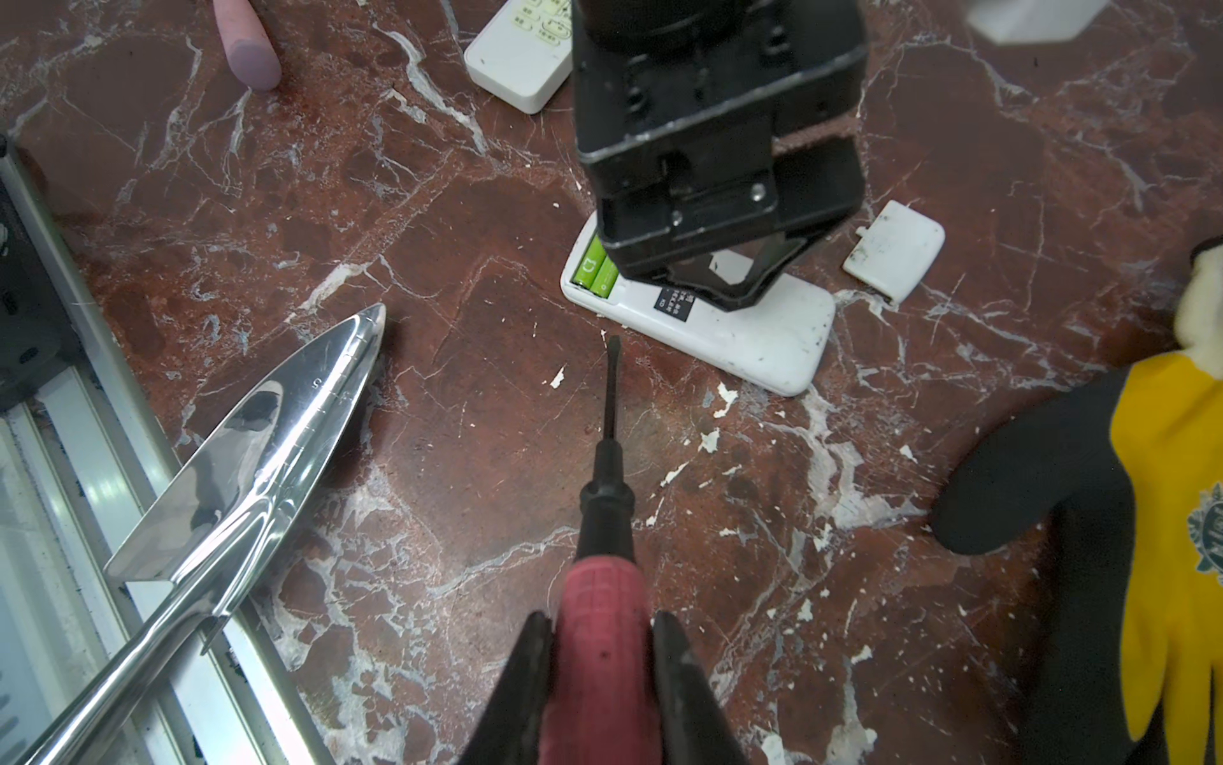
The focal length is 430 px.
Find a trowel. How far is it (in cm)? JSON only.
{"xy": [210, 532], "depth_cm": 20.8}
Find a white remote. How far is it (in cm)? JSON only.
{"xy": [520, 57], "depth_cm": 25.4}
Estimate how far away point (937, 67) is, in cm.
25.8
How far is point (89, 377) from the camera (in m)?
0.240
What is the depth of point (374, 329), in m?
0.222
